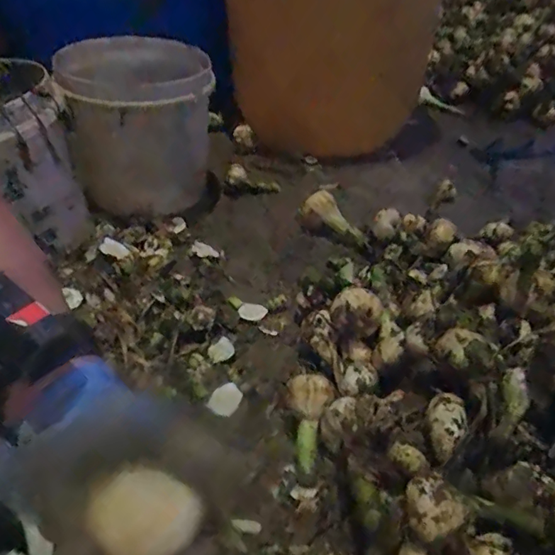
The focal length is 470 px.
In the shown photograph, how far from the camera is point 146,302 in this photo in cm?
64.3

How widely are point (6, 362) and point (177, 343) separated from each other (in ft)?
1.185

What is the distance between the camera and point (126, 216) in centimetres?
80.6

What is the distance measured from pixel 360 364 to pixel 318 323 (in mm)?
76

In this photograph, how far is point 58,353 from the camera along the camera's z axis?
11.20 inches

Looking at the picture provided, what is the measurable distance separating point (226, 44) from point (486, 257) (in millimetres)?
775

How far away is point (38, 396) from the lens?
0.269m

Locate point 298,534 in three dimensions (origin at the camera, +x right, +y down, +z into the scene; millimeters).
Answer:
(21, 251, 463)

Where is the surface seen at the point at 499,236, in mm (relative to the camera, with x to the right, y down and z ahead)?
(368, -67, 785)

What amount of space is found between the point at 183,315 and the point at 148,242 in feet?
0.618

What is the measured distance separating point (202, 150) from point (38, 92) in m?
0.311

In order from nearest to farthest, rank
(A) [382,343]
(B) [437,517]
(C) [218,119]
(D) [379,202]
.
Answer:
(B) [437,517], (A) [382,343], (D) [379,202], (C) [218,119]

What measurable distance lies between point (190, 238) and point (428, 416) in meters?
0.529

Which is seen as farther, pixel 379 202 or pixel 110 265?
pixel 379 202

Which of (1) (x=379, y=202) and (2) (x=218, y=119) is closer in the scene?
(1) (x=379, y=202)

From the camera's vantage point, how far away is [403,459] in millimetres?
415

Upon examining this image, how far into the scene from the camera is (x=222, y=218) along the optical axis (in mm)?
918

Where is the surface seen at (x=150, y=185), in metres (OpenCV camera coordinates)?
(-0.221, -0.159, 0.824)

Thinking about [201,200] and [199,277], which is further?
[201,200]

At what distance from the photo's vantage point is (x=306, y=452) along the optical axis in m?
0.496

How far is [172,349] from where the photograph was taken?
2.025 feet

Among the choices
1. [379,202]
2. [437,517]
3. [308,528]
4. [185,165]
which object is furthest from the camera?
[379,202]

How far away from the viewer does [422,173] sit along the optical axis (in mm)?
862
